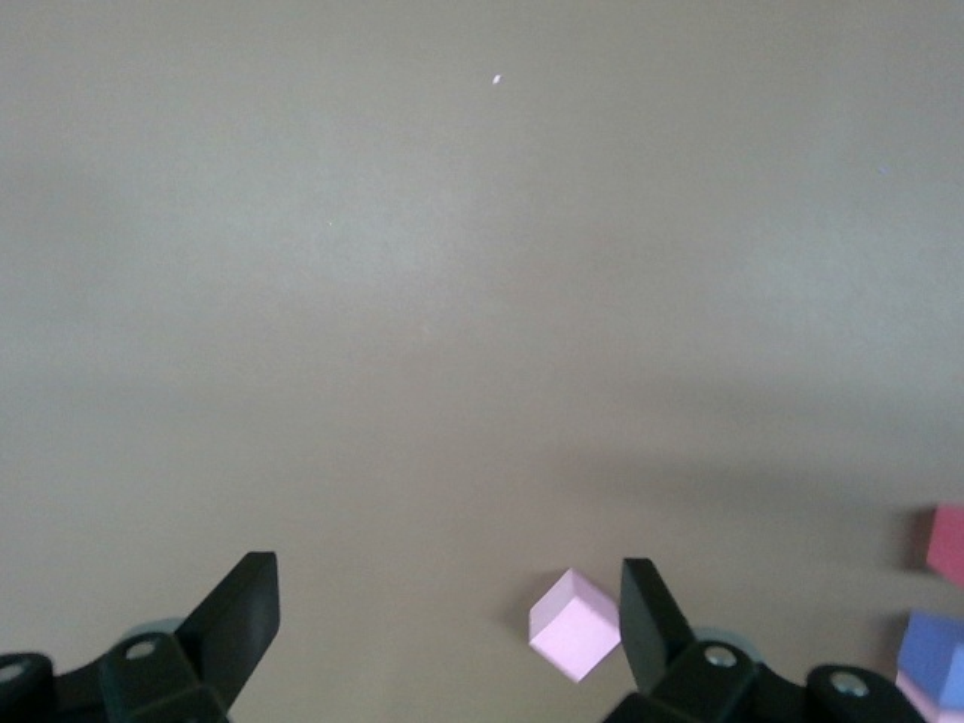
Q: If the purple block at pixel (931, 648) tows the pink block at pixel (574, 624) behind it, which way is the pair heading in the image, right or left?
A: right
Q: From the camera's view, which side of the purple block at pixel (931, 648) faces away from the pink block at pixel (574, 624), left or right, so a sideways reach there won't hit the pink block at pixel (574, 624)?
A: right
